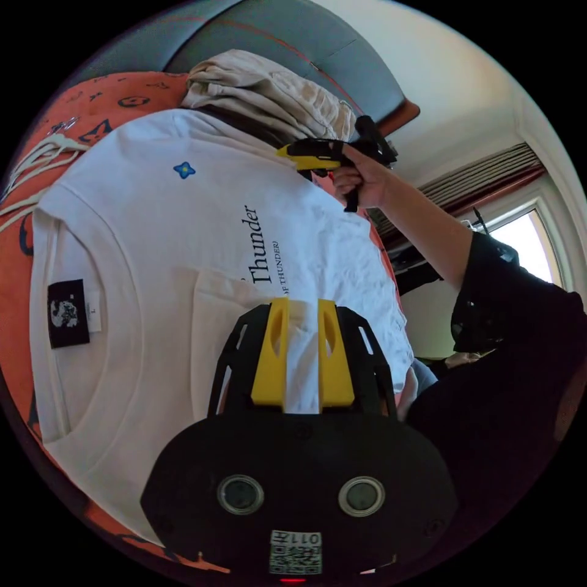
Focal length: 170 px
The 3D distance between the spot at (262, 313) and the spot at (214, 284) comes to 63 mm.
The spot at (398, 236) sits 1351 mm from the camera.
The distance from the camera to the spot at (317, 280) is 252 mm.
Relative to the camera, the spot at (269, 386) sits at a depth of 66 mm.
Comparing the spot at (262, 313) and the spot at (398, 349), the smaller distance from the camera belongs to the spot at (262, 313).
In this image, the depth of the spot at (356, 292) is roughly 328 mm.
